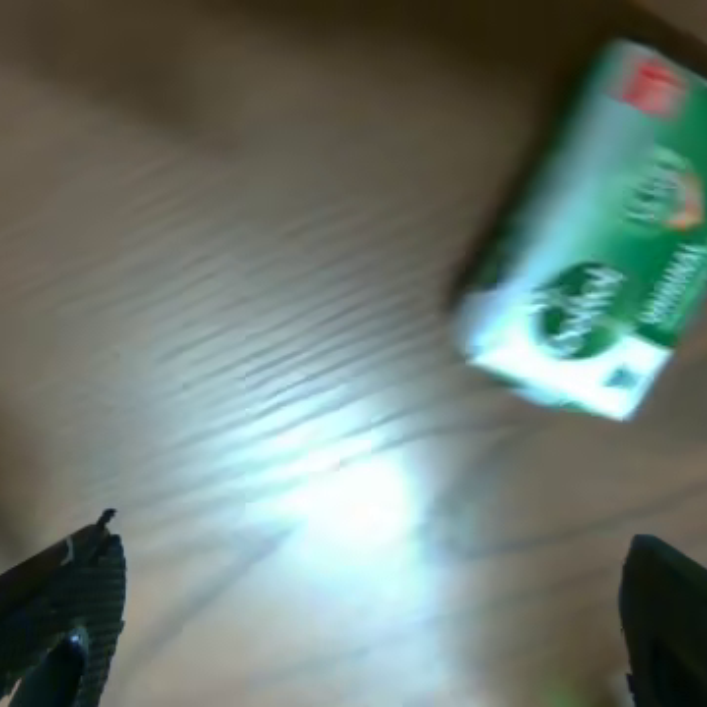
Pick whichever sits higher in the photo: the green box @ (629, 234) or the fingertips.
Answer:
the green box @ (629, 234)
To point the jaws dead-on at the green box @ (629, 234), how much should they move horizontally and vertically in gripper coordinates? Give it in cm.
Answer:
right 6.7 centimeters, then up 3.1 centimeters
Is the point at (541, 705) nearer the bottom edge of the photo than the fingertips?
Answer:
yes
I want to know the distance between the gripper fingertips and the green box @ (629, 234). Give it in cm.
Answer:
11.5 centimeters
